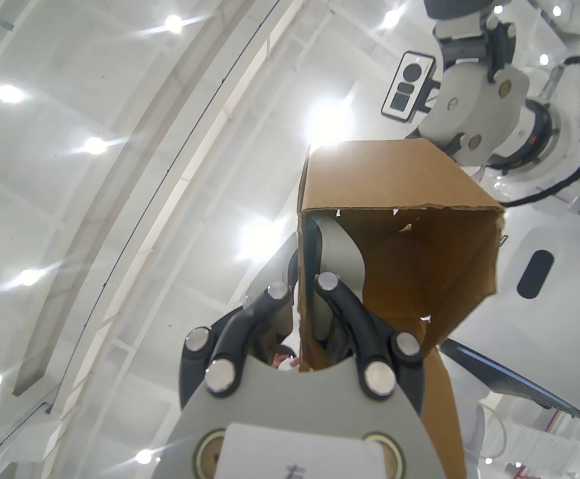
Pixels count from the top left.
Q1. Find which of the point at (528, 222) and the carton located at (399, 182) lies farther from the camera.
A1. The point at (528, 222)

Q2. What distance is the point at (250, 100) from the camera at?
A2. ~3.79 m

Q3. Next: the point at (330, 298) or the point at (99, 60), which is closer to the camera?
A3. The point at (330, 298)

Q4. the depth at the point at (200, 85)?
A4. ~3.45 m

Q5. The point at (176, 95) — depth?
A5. ~3.46 m

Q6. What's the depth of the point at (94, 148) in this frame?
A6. ~3.21 m

